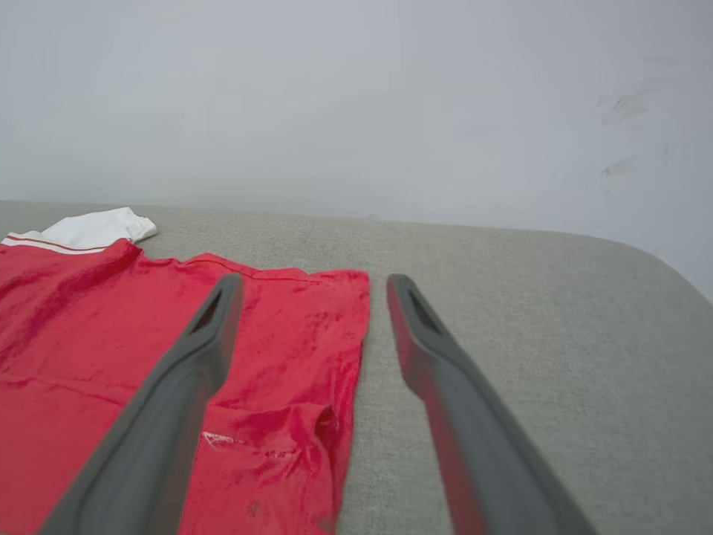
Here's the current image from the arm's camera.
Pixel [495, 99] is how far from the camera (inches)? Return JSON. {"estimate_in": 20.8}
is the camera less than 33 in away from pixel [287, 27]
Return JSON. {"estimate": true}
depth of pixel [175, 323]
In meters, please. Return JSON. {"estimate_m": 0.278}
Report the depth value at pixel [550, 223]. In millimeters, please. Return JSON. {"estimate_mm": 633}
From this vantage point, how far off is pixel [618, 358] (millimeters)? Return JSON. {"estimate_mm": 291}
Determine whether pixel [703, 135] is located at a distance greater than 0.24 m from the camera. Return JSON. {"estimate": true}
